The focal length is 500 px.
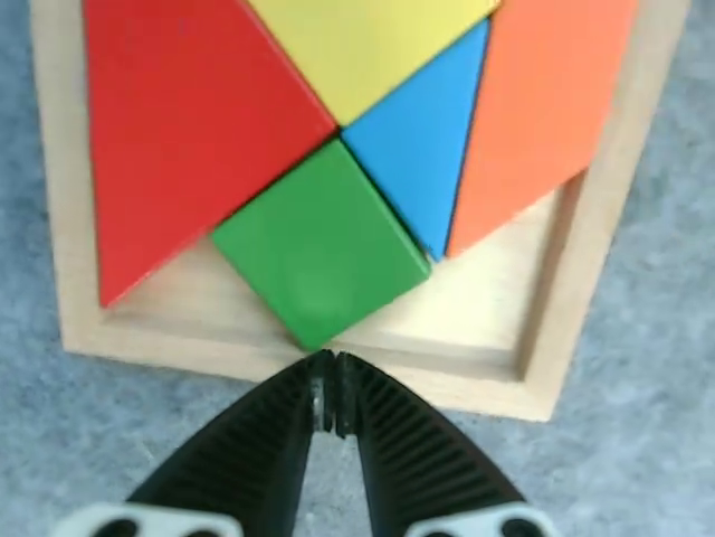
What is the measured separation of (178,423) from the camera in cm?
13.6

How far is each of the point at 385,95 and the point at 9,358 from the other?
0.117 meters

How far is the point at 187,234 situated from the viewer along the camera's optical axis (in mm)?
108

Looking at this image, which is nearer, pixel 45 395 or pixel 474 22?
pixel 474 22

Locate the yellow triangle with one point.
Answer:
[358,46]

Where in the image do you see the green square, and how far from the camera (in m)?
[320,241], 0.108 m

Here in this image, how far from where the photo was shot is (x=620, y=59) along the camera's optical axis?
0.096 meters

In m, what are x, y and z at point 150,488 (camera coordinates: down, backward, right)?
(0.034, -0.079, -0.035)

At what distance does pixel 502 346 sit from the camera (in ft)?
0.403

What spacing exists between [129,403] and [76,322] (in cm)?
2.8

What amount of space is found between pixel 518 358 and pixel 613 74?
65 mm

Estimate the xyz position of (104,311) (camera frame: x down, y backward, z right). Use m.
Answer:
(0.010, -0.119, -0.063)

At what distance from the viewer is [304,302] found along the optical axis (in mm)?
113

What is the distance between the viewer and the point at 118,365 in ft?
0.429

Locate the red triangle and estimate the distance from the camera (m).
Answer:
[179, 123], 0.100 m

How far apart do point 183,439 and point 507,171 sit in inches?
4.27

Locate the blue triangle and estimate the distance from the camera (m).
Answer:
(430,168), 0.102 m

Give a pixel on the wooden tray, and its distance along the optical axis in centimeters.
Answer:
[168, 349], 12.1 centimeters

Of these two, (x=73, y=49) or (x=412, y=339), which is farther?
(x=412, y=339)

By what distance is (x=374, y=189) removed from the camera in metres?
0.104

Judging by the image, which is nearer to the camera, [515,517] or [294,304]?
[515,517]

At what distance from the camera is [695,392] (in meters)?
0.128
